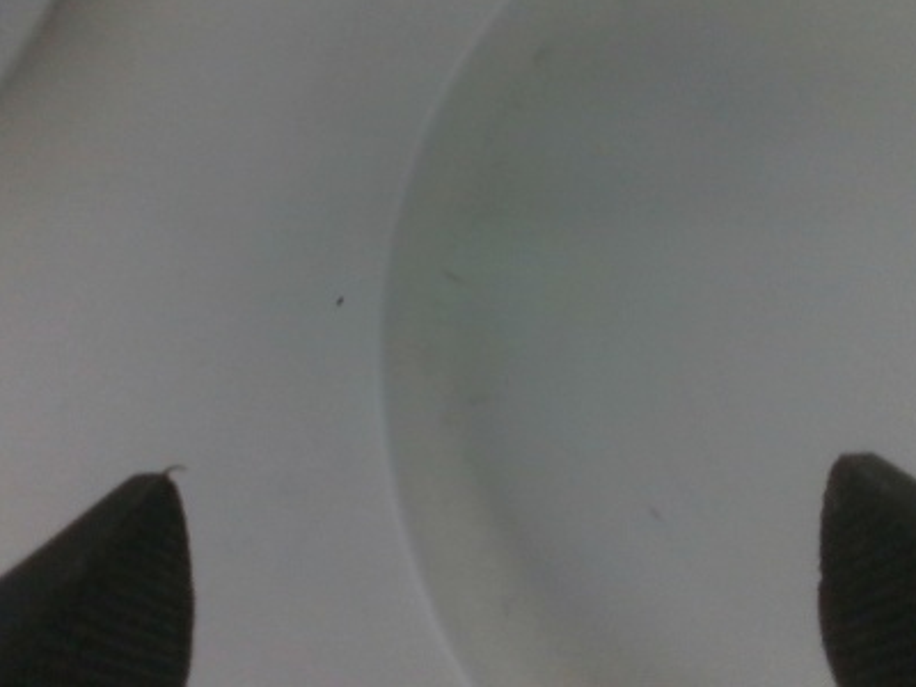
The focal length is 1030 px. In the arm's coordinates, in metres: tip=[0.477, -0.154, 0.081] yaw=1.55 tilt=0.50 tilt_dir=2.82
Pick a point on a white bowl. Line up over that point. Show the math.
White bowl: pixel (816, 255)
Where the gripper would land: (453, 480)
Offset right in the picture ≈ 0.067 m
Offset up in the picture ≈ 0.036 m
Picture right, in the arm's axes = (cos(yaw), sin(yaw)) = (cos(1.55), sin(1.55)) = (0.021, 1.000)
Picture up, in the arm's axes = (-sin(yaw), cos(yaw)) = (-1.000, 0.021)
Move = offset right × picture right + offset up × picture up = 0.067 × (0.021, 1.000) + 0.036 × (-1.000, 0.021) = (-0.035, 0.068) m
New position = tip + move = (0.477, -0.154) + (-0.035, 0.068) = (0.442, -0.086) m
Length of the move = √((-0.035)² + 0.068²) = 0.076 m
Lined up before the move (within 0.02 m)? 0.076 ≥ 0.02, so no
